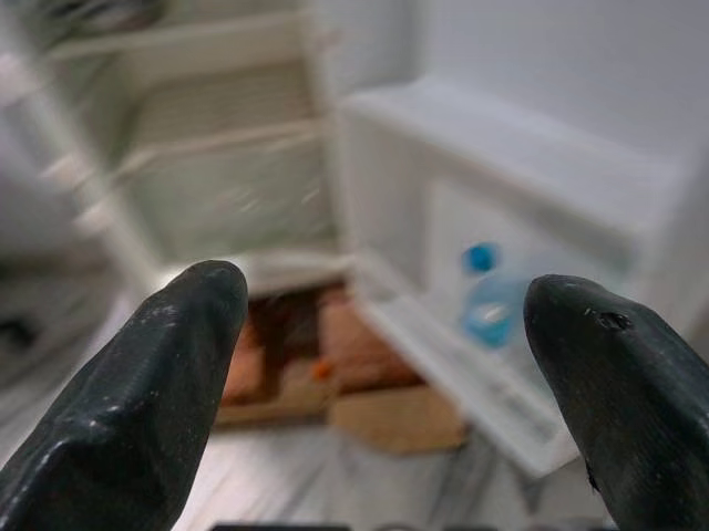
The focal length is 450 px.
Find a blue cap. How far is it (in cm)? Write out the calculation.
Pixel: (481, 259)
Endpoints: (463, 257), (497, 257)
Apparent span = 497 - 463 = 34 px
Physical span ≈ 3.4 cm
Depth = focal length · physical span / apparent span = 450 · 3.4 / 34 = 45.0 cm
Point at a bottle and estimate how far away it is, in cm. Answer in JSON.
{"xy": [491, 320], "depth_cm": 47.5}
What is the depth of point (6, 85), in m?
0.50
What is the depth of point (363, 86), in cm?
46.6
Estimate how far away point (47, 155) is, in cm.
56.7
